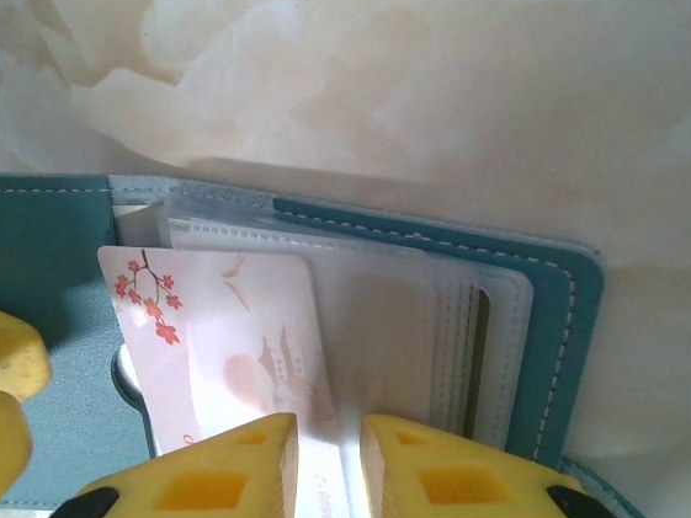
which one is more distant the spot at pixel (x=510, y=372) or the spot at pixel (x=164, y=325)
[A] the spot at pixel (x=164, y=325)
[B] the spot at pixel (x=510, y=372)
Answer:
[A] the spot at pixel (x=164, y=325)
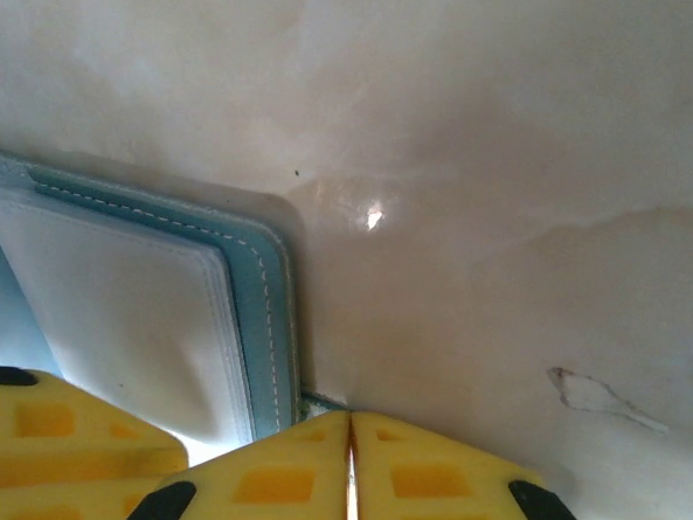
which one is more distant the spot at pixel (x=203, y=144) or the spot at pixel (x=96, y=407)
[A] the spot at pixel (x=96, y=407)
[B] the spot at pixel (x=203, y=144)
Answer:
[A] the spot at pixel (x=96, y=407)
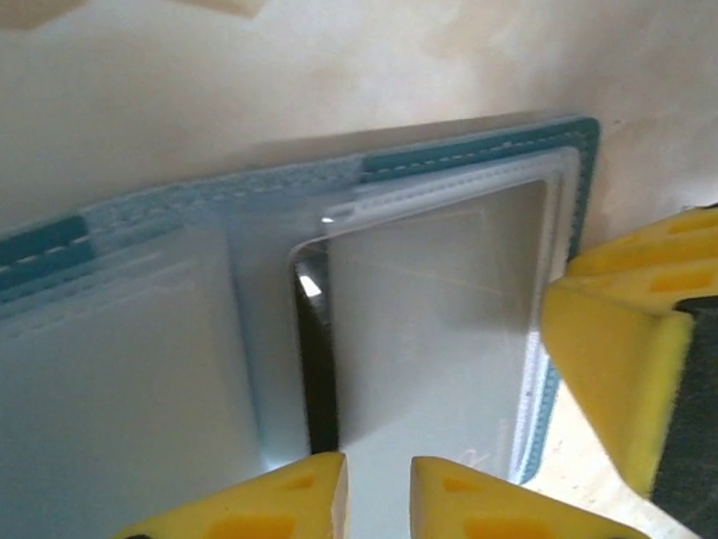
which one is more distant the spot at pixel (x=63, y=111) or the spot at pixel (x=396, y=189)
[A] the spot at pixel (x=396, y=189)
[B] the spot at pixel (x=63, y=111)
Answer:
[A] the spot at pixel (x=396, y=189)
